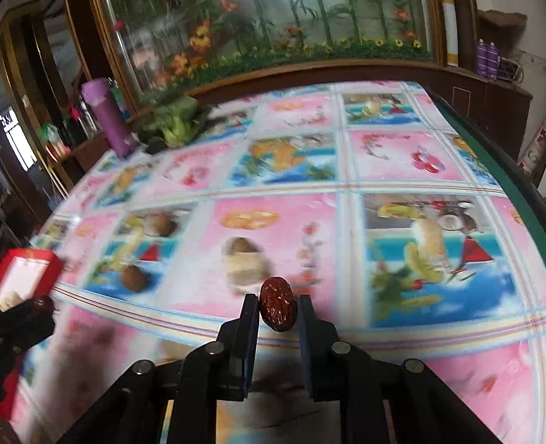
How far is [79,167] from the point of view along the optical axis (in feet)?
5.414

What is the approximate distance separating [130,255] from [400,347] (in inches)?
10.08

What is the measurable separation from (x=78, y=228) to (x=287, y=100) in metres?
0.452

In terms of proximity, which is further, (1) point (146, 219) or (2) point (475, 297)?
(1) point (146, 219)

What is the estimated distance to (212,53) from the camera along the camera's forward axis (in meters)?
1.052

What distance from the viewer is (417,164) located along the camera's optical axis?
0.754 ft

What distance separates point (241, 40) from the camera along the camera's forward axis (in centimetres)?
100.7

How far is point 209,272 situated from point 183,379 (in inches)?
5.09

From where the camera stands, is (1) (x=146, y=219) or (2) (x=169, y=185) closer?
(1) (x=146, y=219)

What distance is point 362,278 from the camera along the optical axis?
152 millimetres

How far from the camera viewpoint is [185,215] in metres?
0.250

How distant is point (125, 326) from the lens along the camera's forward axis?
0.529ft

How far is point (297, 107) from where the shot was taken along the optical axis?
0.410 m

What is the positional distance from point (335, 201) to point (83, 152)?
180.3cm

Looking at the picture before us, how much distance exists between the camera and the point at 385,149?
10.40 inches

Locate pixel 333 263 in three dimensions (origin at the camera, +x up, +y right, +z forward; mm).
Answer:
(-29, 43, 167)

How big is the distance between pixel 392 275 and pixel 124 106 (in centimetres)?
165.8

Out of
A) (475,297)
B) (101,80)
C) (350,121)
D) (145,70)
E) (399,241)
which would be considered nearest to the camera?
(475,297)

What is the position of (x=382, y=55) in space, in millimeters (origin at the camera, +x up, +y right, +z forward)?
(849, 541, 923)

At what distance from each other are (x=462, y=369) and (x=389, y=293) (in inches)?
2.86

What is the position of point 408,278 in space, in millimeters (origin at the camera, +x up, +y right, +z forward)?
(-37, 91, 143)

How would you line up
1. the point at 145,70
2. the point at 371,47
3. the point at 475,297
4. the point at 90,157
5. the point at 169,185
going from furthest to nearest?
the point at 90,157 > the point at 145,70 > the point at 371,47 > the point at 169,185 > the point at 475,297

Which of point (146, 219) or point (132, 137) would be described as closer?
point (146, 219)
